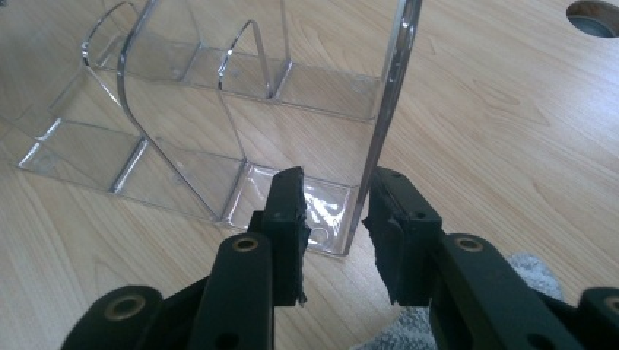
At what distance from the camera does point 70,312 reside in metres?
0.178

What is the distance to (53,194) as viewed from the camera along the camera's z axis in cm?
21.3

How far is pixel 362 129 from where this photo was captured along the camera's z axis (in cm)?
22.8

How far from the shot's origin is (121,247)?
0.195m

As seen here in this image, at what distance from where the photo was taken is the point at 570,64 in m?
0.249

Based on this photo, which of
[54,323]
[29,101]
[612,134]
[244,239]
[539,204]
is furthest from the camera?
[29,101]

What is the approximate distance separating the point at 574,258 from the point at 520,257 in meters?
0.031

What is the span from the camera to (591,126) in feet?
0.731

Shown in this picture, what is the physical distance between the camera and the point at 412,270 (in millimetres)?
77

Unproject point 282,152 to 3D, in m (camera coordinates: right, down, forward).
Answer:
(-0.018, -0.015, 0.221)

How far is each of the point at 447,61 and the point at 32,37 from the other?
0.368 metres

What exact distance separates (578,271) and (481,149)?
8.9 cm

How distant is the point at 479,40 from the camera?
26.5 cm

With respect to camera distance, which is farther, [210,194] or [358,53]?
[358,53]

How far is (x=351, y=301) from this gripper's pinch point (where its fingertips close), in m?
0.091

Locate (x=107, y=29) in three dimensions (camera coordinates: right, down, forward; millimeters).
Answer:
(-186, -133, 289)

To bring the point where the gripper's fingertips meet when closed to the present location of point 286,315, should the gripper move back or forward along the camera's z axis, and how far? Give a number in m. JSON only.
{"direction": "forward", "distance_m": 0.061}

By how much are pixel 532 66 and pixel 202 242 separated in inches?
11.01

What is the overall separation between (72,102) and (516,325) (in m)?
0.310

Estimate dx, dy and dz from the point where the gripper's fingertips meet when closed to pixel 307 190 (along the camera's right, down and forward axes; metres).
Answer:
(-0.010, 0.004, 0.095)

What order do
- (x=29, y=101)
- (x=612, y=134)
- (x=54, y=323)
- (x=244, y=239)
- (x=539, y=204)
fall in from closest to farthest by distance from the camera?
(x=244, y=239), (x=54, y=323), (x=539, y=204), (x=612, y=134), (x=29, y=101)

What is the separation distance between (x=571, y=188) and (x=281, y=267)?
0.704ft

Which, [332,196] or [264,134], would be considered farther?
[264,134]

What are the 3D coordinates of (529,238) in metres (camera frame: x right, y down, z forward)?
(0.131, 0.038, 0.188)

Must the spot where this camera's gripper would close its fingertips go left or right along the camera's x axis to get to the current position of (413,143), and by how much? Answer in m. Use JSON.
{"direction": "right", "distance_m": 0.064}

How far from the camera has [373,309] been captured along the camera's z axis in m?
0.173
